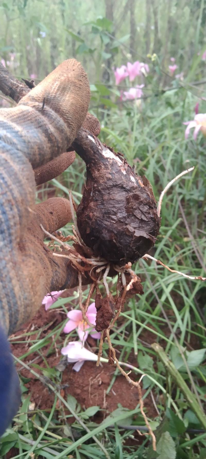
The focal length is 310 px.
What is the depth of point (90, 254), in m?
0.177
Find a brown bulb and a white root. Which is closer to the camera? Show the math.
Brown bulb: at (114, 205), depth ≈ 16.5 cm
White root: at (169, 187), depth ≈ 18.9 cm
Compare the depths: 16.5 < 18.9
Answer: brown bulb
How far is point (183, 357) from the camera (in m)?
0.195
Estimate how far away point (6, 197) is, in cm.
11.6
